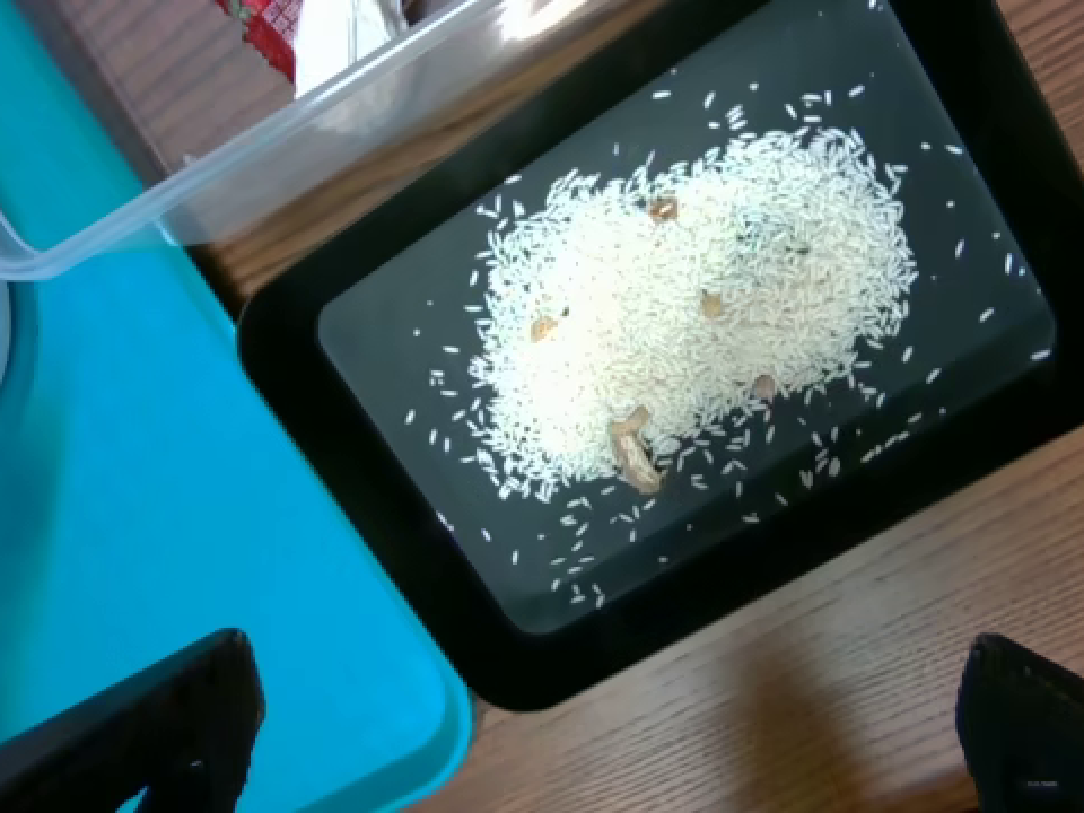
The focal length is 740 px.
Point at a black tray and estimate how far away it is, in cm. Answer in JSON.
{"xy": [348, 326], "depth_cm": 29.5}
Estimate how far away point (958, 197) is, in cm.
26.9
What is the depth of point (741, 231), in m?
0.276
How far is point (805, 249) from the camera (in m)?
0.276
